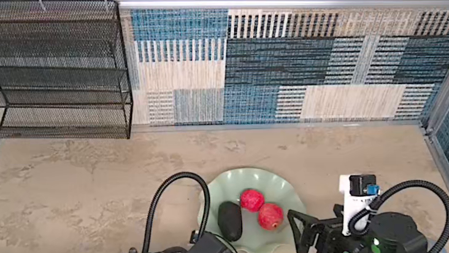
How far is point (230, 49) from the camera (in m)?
1.097
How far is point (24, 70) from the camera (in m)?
1.133
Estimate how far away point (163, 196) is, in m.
0.759
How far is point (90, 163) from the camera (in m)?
1.165
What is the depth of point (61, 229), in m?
1.041
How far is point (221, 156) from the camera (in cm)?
117.5
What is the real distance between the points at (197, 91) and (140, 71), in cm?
15.5
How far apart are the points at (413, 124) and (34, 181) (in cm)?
100.5
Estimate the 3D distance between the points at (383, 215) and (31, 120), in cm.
93.7
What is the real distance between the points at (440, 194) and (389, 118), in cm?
71.1
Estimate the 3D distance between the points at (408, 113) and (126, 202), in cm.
79.1
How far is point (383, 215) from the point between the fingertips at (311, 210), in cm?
18.6
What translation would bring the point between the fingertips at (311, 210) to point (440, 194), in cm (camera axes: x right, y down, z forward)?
12.3, -3.6, -18.5
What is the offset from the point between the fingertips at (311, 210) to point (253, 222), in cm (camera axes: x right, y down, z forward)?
-7.1, 4.6, 23.1
